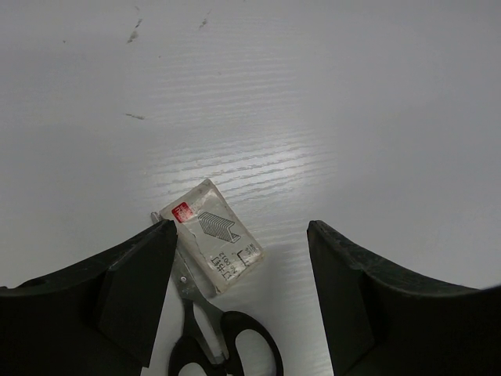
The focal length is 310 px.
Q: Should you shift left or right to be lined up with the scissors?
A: Left
